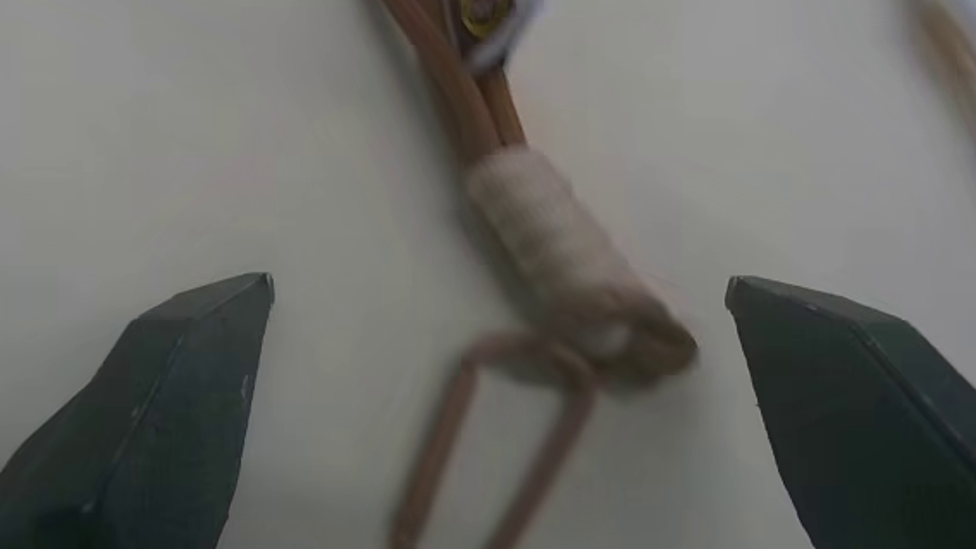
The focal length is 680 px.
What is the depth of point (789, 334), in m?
0.083
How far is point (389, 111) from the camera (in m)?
0.116
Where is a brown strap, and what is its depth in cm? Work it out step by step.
Pixel: (505, 348)
Edge pixels: (425, 445), (539, 502)
Size in the image = sqrt((539 - 425)**2 + (502 - 445)**2) = 127 px
Physical size ~ 1.8 cm
Distance = focal length * physical size / size in the image = 680 * 1.8 / 127 = 9.6 cm
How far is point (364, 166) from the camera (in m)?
0.113
